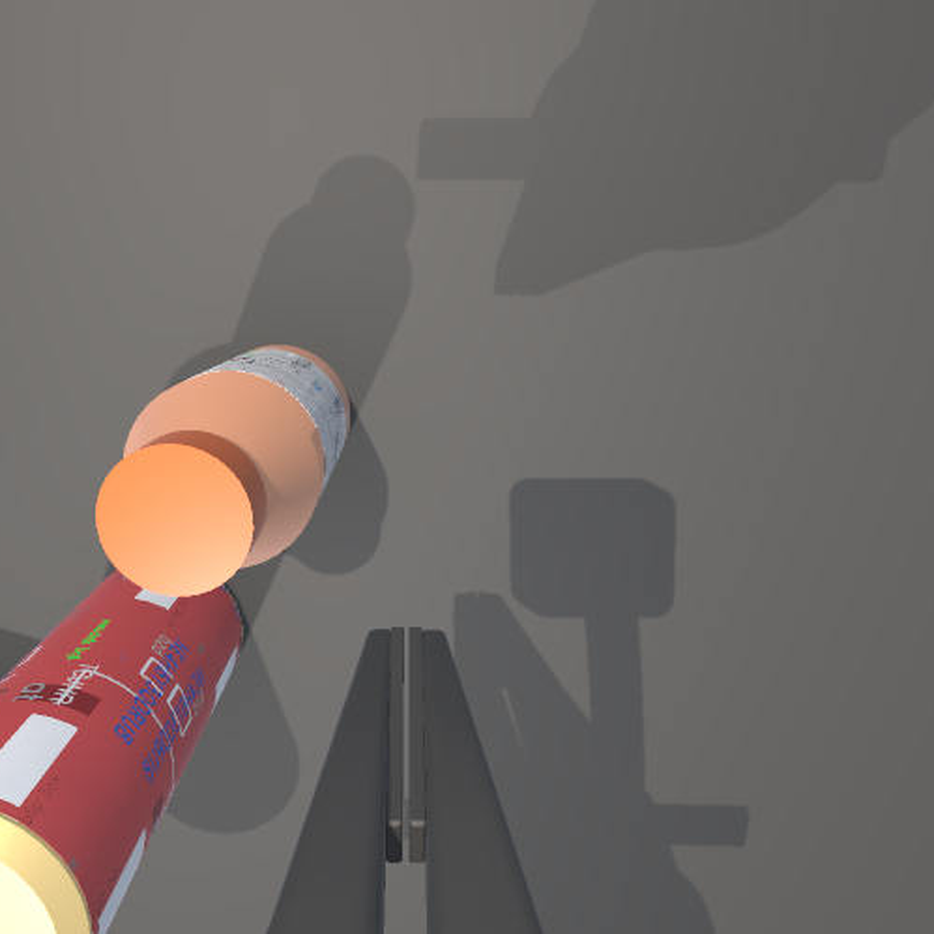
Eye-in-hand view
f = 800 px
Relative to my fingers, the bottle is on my left.
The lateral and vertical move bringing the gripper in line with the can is 7.1 cm to the left and 2.9 cm down.
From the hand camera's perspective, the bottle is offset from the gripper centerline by 2.9 cm up.
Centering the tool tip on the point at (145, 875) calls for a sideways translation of 9.6 cm to the left.
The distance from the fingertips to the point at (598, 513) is 13.2 cm.
